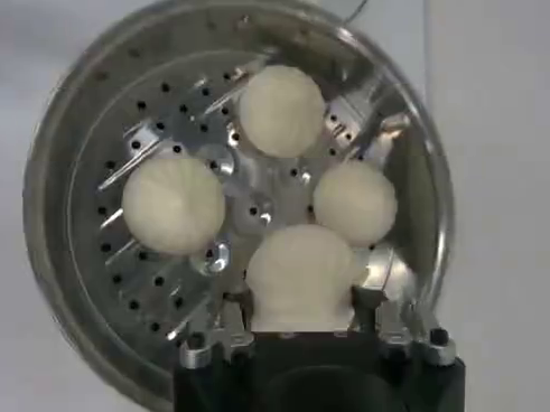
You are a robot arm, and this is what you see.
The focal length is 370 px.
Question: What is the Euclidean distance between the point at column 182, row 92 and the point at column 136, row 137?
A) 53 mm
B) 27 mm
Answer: A) 53 mm

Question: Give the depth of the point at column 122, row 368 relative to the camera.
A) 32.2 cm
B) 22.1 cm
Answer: B) 22.1 cm

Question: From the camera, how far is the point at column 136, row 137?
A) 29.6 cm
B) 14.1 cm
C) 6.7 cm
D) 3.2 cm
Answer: A) 29.6 cm

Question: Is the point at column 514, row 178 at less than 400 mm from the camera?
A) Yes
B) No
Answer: B) No

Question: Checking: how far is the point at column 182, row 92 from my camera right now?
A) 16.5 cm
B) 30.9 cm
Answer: B) 30.9 cm

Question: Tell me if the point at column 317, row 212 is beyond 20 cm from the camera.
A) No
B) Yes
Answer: B) Yes

